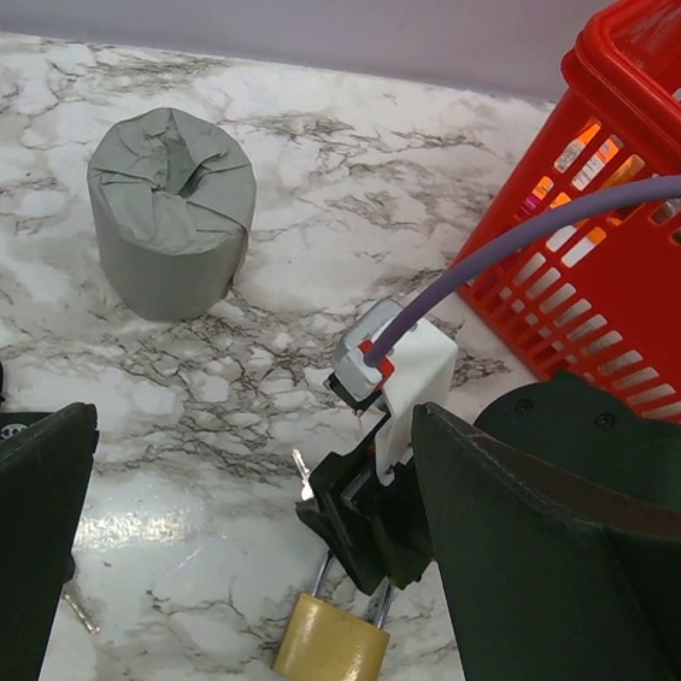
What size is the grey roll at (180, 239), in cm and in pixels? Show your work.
Real span ≈ 14.7 cm
Edge pixels: (160, 110), (192, 317)
Apparent span = √((192 - 160)² + (317 - 110)²) = 209 px
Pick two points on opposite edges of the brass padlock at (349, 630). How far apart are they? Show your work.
Real span ≈ 6.6 cm
Edge pixels: (294, 611), (388, 644)
Apparent span = √((388 - 294)² + (644 - 611)²) = 100 px
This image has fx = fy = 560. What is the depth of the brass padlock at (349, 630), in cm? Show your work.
Distance from the camera = focal length × real span / apparent span = 560 × 6.6 / 100 = 37.0 cm
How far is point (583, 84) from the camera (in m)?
0.29
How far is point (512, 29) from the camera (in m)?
0.55
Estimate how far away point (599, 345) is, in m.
0.40
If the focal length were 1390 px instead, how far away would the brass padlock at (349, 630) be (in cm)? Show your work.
Distance from the camera = focal length × real span / apparent span = 1390 × 6.6 / 100 = 91.7 cm
